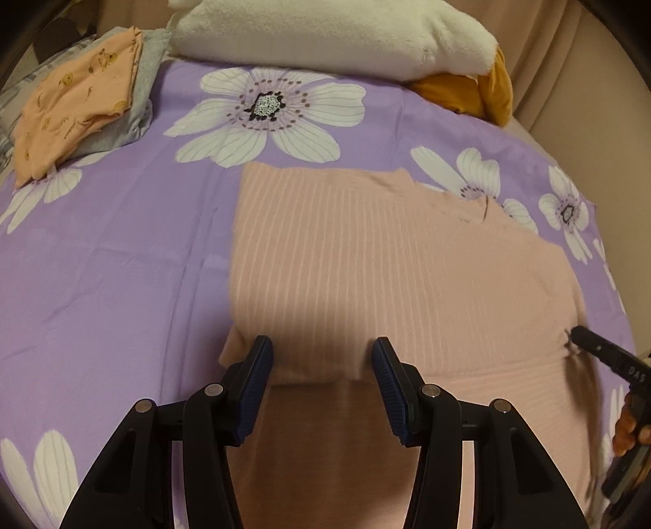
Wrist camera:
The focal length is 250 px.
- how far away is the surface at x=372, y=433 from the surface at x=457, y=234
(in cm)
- That's roughly 18.4 cm.
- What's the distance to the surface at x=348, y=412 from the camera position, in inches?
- Somewhere near 4.4 in.
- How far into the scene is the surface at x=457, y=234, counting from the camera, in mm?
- The camera is 207 mm from the surface at x=457, y=234.
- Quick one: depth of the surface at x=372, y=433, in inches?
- Approximately 4.2 in.
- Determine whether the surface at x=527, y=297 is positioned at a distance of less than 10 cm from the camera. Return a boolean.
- false
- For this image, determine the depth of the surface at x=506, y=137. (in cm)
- Estimated at 28.5 cm.
